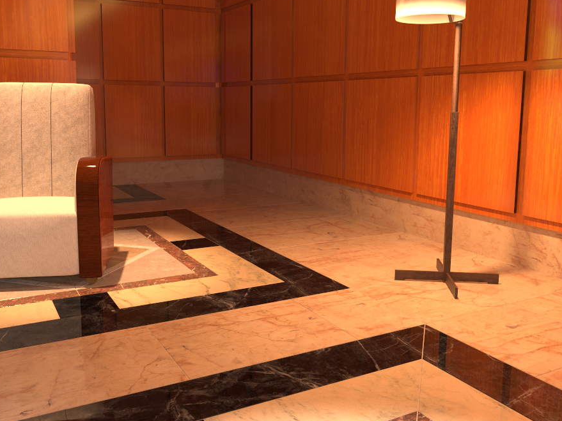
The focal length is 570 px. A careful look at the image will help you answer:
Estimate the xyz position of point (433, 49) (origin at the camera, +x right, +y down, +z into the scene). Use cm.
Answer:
(94, -99, 343)

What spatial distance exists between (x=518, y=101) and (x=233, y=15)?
3715mm

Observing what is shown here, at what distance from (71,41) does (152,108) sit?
2473mm

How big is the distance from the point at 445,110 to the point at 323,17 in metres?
1.54

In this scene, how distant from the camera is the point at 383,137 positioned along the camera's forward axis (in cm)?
391

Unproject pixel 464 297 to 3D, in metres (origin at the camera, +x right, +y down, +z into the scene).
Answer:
(0.83, 0.39, 2.60)

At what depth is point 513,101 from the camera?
2.97 m

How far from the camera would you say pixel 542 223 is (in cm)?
292

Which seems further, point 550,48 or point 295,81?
point 295,81

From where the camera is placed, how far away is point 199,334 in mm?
2158

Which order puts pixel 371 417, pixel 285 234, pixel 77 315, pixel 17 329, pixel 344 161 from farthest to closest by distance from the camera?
pixel 344 161 → pixel 285 234 → pixel 77 315 → pixel 17 329 → pixel 371 417

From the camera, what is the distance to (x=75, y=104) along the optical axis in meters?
2.97

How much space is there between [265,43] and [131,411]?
4.26 meters

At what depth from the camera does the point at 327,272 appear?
295 centimetres

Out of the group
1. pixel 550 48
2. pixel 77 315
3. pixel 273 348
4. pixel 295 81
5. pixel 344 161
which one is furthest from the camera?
pixel 295 81

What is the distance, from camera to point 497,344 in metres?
2.10

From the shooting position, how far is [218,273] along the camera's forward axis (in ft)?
9.60

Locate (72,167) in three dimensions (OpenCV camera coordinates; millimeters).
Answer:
(-1101, -227, 2979)

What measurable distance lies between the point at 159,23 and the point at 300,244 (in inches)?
136

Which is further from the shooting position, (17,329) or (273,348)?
(17,329)

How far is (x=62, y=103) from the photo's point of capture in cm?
295

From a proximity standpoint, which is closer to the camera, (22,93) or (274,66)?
(22,93)

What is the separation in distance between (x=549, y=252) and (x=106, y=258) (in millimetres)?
2259
